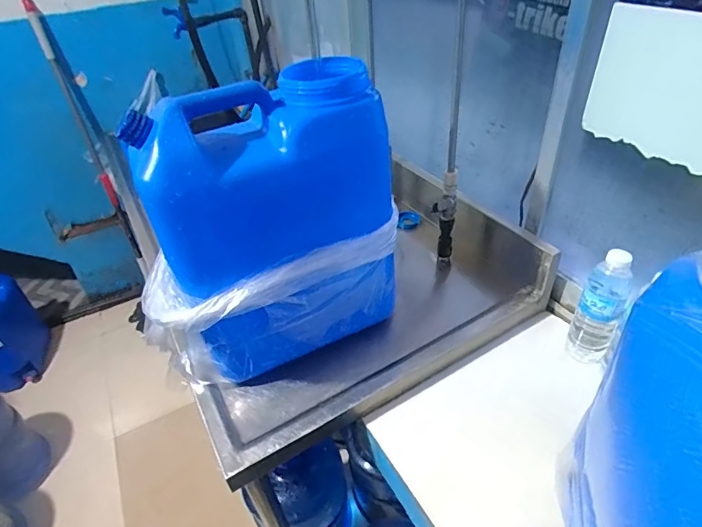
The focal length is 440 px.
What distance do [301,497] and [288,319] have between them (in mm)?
639

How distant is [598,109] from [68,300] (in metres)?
2.565

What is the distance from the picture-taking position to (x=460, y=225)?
3.080 feet

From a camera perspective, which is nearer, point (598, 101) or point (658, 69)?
point (658, 69)

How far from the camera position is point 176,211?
19.36 inches

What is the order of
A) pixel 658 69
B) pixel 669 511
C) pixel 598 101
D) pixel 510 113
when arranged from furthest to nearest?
1. pixel 510 113
2. pixel 598 101
3. pixel 658 69
4. pixel 669 511

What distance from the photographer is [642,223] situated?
2.064ft

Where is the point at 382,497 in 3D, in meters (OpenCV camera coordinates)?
(0.088, 0.652, 1.223)

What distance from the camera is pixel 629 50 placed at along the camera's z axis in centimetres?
57.1

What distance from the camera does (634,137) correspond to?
60.3 cm

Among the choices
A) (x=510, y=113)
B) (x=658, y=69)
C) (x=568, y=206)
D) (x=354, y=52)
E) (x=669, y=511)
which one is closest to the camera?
(x=669, y=511)

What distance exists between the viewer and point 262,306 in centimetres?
58.7

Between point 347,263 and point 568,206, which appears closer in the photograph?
point 347,263

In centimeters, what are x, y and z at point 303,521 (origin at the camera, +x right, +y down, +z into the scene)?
(-11.4, 61.4, 104.4)

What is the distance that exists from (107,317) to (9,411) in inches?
30.73

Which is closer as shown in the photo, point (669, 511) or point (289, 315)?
point (669, 511)

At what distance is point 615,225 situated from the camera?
2.196 feet

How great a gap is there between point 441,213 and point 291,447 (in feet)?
1.597

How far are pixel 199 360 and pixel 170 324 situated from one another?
130 millimetres

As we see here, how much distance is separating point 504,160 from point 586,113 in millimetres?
233

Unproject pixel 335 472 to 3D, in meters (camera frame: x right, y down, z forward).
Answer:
(-0.039, 0.527, 1.107)

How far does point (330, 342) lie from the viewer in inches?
28.78

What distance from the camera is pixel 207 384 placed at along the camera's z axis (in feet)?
2.308
